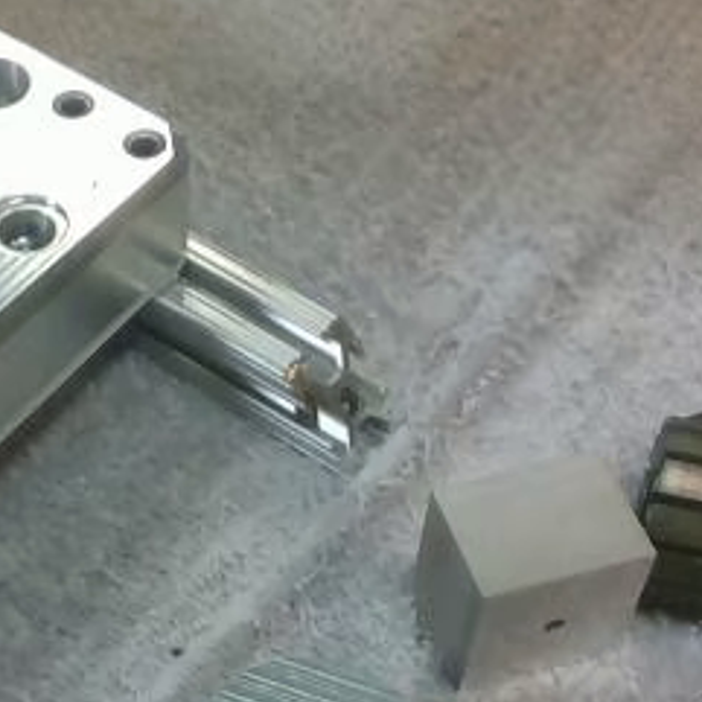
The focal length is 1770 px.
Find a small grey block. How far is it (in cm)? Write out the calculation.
Position in the image: (534, 566)
Edges: (416, 597), (643, 532)
Span in pixels = √((643 - 416)² + (597 - 532)²) = 236 px
Real span ≈ 5.0 cm
Distance from the camera = focal length × real span / span in pixels = 1770 × 5.0 / 236 = 37.5 cm
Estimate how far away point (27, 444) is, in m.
0.427
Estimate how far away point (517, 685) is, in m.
0.389
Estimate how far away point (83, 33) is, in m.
0.510
